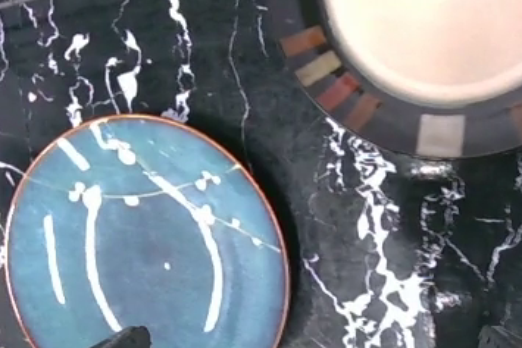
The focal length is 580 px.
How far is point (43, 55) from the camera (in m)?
0.41
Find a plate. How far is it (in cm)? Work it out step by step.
Pixel: (140, 225)
Opposite edges: (16, 191), (280, 332)
Size in pixels = √((280 − 16)² + (332 − 191)²) = 299 px
True size ≈ 21.2 cm
Depth = focal length × true size ÷ size in pixels = 580 × 21.2 ÷ 299 = 41.1 cm
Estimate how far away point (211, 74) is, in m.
0.39
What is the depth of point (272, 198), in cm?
39.4
